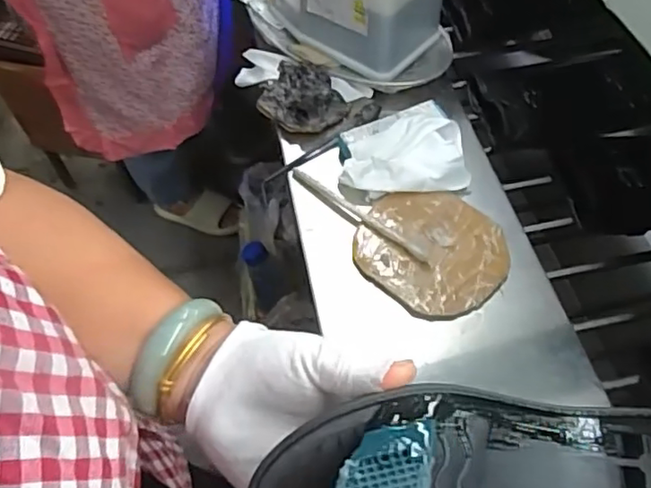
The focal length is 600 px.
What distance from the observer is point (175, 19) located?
1055 mm

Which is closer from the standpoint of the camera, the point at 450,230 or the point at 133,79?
the point at 450,230

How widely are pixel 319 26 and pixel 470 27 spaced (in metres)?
0.24

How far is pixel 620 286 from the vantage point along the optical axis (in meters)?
0.89

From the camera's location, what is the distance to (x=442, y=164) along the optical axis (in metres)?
0.67

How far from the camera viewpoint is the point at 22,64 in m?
1.31

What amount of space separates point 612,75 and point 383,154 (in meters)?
0.34

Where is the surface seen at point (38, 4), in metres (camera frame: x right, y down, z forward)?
(-0.437, -0.368, 0.901)

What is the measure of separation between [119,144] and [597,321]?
910 millimetres

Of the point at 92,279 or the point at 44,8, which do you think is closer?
the point at 92,279

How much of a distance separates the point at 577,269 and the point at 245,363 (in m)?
0.47

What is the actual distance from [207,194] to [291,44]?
0.76 meters

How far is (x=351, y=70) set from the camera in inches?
30.86

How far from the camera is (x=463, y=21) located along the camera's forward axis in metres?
0.89

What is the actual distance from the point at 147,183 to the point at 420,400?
3.748 feet

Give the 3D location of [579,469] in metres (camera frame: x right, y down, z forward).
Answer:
(0.113, 0.099, 0.274)

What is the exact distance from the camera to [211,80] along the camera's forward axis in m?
1.19

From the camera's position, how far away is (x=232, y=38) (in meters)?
1.25

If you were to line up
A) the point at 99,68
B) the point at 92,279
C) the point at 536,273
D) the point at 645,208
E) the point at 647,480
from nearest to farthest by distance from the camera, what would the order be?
the point at 647,480 → the point at 92,279 → the point at 536,273 → the point at 645,208 → the point at 99,68

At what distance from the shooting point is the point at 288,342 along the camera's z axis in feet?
1.04

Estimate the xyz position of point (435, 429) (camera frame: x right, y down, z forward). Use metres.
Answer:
(0.050, 0.084, 0.281)

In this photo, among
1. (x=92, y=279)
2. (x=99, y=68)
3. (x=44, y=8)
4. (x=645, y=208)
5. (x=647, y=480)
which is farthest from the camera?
(x=99, y=68)

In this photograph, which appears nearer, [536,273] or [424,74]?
[536,273]
